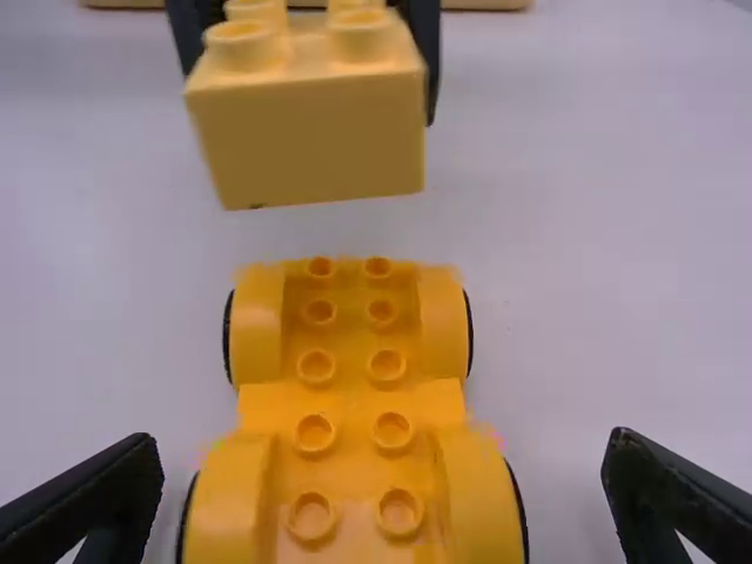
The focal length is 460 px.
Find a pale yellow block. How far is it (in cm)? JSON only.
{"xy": [311, 136], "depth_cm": 6.7}
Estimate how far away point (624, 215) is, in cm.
19.6
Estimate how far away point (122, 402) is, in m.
0.13
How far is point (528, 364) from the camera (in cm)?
14.0
